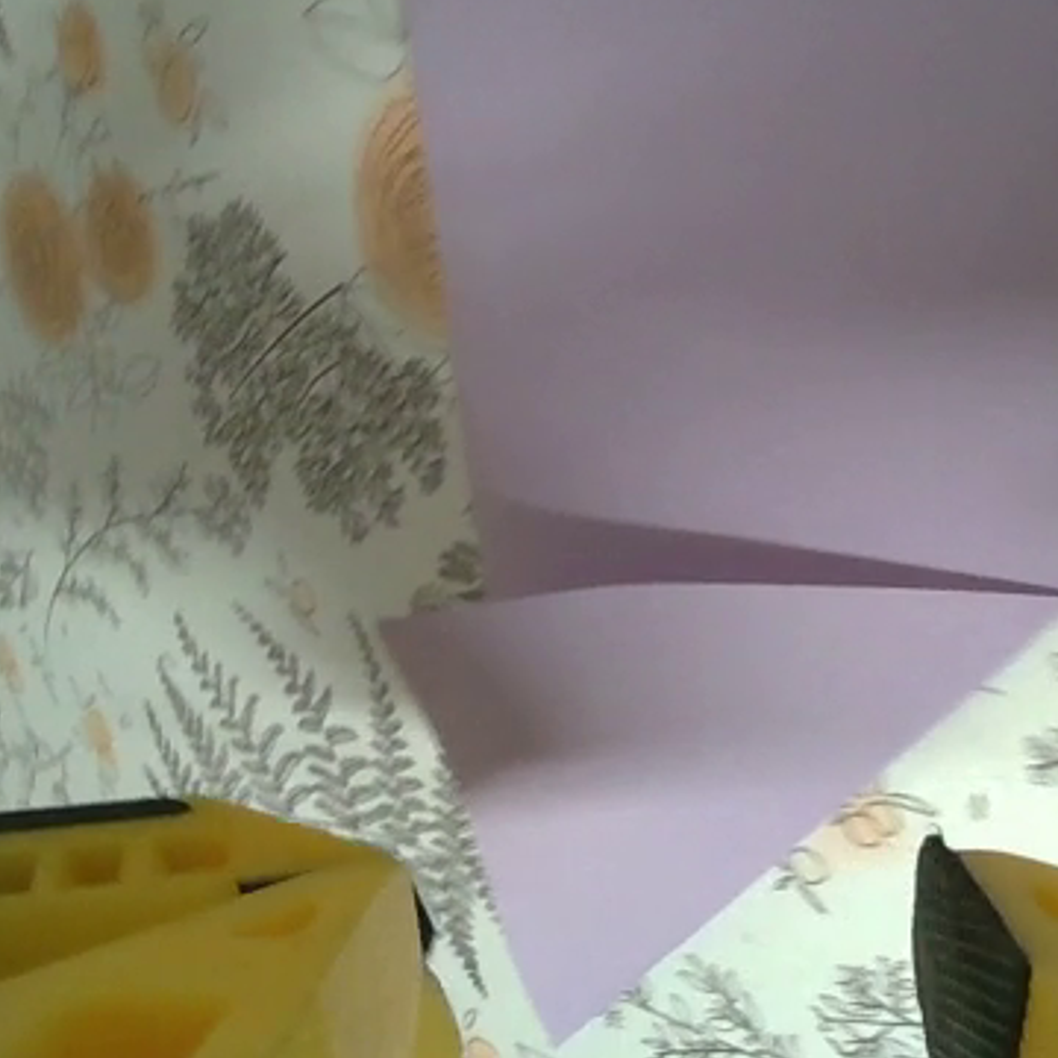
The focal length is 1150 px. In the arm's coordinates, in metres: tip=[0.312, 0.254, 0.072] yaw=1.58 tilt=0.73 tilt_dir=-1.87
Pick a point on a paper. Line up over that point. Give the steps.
Paper: at (733, 13)
Where the gripper would land: (995, 670)
Error right in the image ≈ -0.037 m
Error up in the image ≈ 0.077 m
Image right, in the arm's axes = (cos(yaw), sin(yaw)) = (cos(1.58), sin(1.58)) = (-0.009, 1.000)
Image up, in the arm's axes = (-sin(yaw), cos(yaw)) = (-1.000, -0.009)
Move = error right × image right + error up × image up = -0.037 × (-0.009, 1.000) + 0.077 × (-1.000, -0.009) = (-0.077, -0.038) m
Goal = tip + move = (0.312, 0.254) + (-0.077, -0.038) = (0.235, 0.216) m
Length of the move = √((-0.077)² + (-0.038)²) = 0.086 m
Already lined up (within 0.02 m)? 0.086 ≥ 0.02, so no
